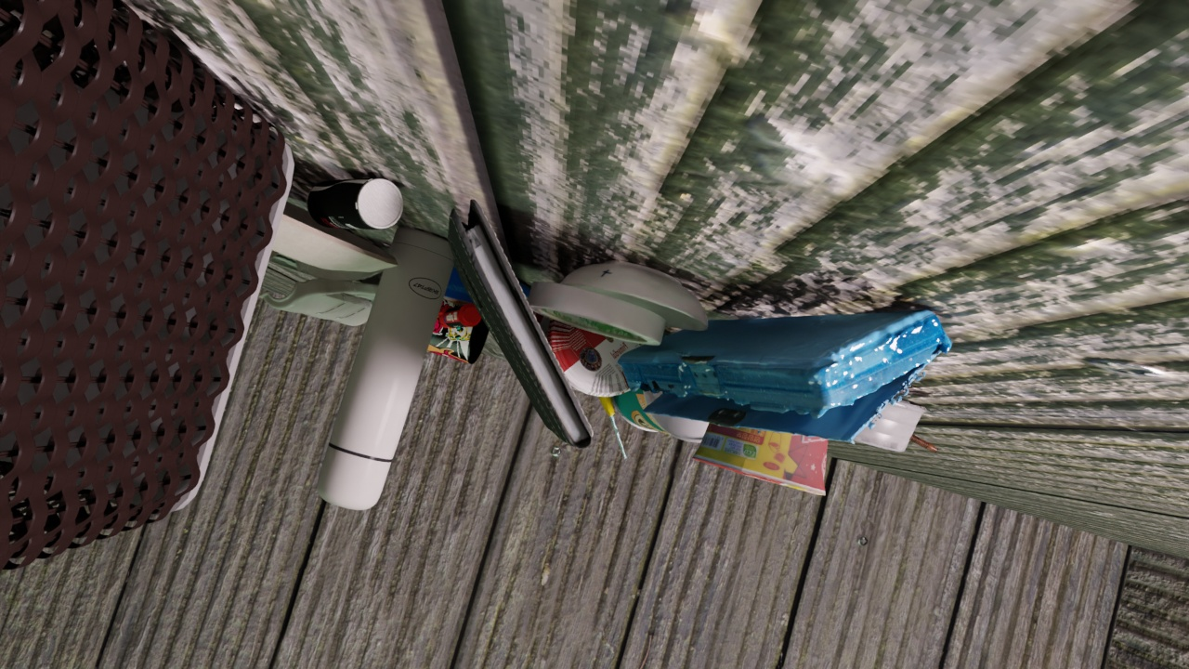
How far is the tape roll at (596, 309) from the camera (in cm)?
57.6
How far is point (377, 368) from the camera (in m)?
0.658
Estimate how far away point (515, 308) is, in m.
0.583
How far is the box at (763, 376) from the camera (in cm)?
53.6
